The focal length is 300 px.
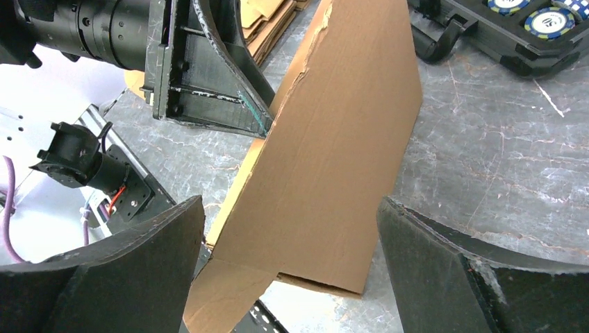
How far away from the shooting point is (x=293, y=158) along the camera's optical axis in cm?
16.9

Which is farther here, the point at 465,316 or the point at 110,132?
the point at 110,132

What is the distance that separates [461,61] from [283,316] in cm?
38.9

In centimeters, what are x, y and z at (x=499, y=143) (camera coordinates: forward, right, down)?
(33.0, 22.8, -2.6)

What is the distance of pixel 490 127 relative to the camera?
341 mm

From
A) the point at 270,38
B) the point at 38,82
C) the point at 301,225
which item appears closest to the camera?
the point at 301,225

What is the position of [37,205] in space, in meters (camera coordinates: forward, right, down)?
(0.663, -0.569, 0.085)

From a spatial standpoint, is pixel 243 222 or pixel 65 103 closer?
pixel 243 222

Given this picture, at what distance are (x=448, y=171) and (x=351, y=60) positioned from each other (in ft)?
0.70

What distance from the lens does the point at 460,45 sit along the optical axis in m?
0.40

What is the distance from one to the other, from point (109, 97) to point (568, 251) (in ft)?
3.02

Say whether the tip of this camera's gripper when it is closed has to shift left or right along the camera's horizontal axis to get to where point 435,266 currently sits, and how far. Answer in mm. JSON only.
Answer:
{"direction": "right", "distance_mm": 44}

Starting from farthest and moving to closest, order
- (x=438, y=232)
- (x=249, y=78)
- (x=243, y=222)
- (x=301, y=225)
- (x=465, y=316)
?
(x=249, y=78) → (x=301, y=225) → (x=243, y=222) → (x=438, y=232) → (x=465, y=316)

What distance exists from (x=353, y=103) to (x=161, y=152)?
1.492 feet

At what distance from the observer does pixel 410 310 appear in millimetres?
107

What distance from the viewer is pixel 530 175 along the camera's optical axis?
0.30m

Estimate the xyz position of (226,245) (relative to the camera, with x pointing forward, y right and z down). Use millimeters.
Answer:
(148, -33, 39)

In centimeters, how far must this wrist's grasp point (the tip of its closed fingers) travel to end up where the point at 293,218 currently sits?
3.9

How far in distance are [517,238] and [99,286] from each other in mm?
345

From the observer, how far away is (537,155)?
12.22 inches

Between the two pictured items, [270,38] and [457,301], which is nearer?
[457,301]

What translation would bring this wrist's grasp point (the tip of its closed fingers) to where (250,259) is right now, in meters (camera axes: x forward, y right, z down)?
(0.014, -0.022, 0.033)

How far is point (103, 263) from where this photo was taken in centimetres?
7.0

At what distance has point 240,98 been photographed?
0.683 ft

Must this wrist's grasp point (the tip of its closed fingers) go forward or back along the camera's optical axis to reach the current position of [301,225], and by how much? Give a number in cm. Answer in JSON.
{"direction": "forward", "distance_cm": 4.6}

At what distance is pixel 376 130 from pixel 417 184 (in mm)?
123

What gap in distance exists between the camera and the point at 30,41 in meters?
0.24
